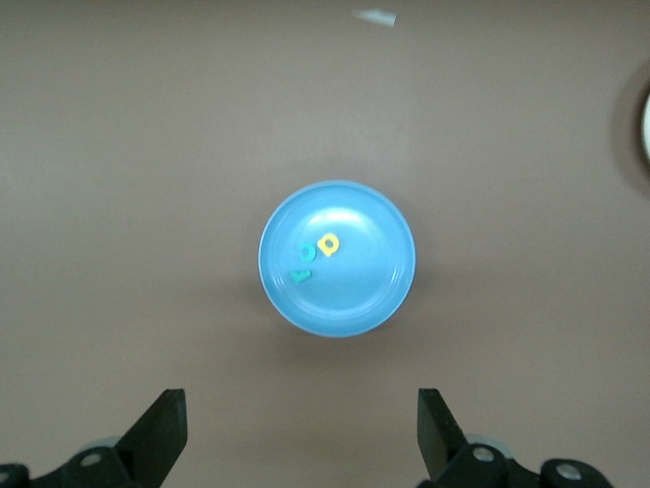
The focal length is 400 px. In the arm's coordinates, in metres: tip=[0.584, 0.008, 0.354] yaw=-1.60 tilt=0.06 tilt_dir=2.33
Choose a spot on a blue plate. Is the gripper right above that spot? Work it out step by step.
Blue plate: at (346, 292)
Where the gripper would land: (332, 260)
Gap right in the image ~ 0.018 m
Gap up in the image ~ -0.042 m
Image right, in the arm's axes = (cos(yaw), sin(yaw)) = (cos(-1.60), sin(-1.60)) = (-0.029, -1.000)
Image up, in the arm's axes = (-sin(yaw), cos(yaw)) = (1.000, -0.029)
Move = gap right * image right + gap up * image up = 0.018 * (-0.029, -1.000) + (-0.042) * (1.000, -0.029) = (-0.043, -0.017) m
New position = tip + move = (0.584, 0.008) + (-0.043, -0.017) = (0.541, -0.009) m
Distance to move = sqrt((-0.043)**2 + (-0.017)**2) = 0.046 m
Lined up (within 0.02 m)? 0.046 >= 0.02, so no
